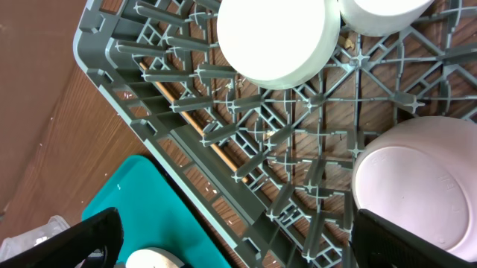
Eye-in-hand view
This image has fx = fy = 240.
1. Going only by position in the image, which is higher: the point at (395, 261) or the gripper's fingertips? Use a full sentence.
The gripper's fingertips are higher in the image.
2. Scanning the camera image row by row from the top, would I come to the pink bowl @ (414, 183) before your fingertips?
Yes.
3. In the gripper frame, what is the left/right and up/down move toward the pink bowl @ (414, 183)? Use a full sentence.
It's 5.2 inches right and 1.4 inches down in the gripper's frame.
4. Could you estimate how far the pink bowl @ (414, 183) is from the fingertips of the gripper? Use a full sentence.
The distance separating the pink bowl from the fingertips is 6.1 inches.
